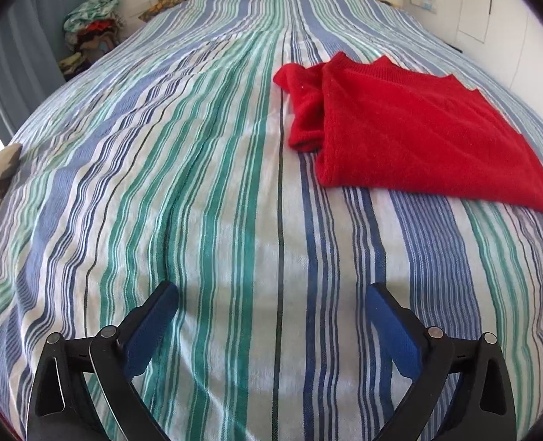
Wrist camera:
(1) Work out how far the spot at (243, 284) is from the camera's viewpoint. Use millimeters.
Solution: Maybe 107 mm.
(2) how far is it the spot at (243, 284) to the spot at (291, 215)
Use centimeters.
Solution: approx 4.7 cm
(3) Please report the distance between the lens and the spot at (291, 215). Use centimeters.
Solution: The depth is 12.7 cm.
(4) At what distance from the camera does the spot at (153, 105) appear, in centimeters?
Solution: The camera is 22.1 cm from the spot at (153, 105).
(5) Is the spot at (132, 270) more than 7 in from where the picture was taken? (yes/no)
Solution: no
